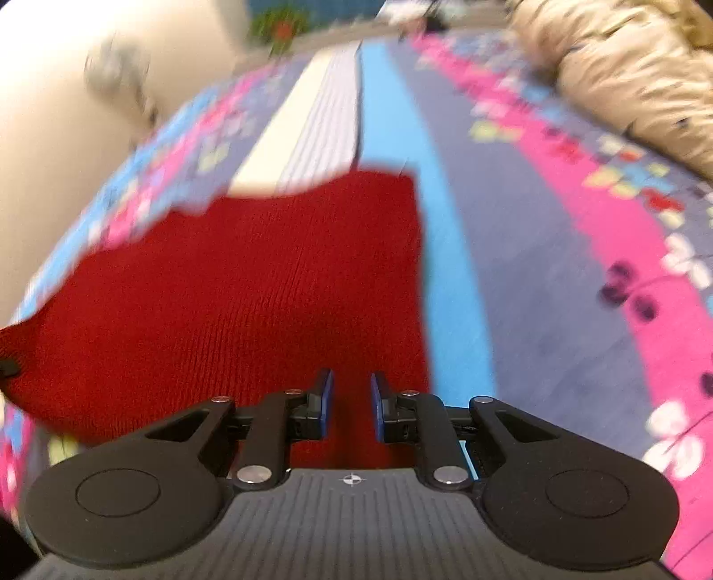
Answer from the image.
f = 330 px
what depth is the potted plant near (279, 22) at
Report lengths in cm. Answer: 148.7
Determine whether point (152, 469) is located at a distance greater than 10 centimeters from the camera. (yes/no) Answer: no
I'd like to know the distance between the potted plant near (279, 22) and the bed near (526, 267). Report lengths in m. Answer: 2.158
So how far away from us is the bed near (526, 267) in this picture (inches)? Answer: 9.8
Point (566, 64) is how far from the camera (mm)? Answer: 404
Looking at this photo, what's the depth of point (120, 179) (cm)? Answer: 73.4
